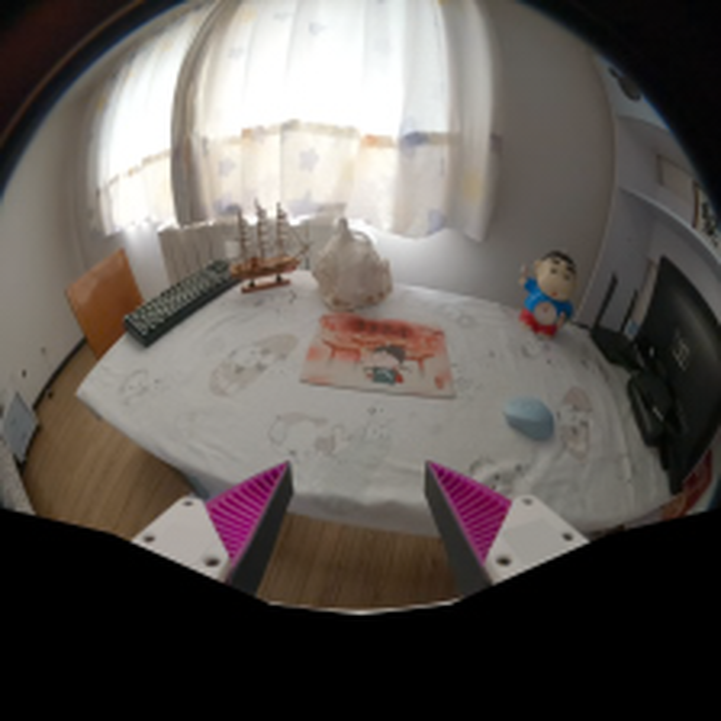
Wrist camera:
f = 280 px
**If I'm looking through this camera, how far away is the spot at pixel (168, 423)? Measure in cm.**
36.5 cm

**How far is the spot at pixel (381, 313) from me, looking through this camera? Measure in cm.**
62.5 cm

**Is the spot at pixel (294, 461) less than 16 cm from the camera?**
no

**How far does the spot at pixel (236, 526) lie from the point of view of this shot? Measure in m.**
0.083 m

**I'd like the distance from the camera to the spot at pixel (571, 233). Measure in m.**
0.669 m

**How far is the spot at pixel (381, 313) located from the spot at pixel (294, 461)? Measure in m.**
0.388 m

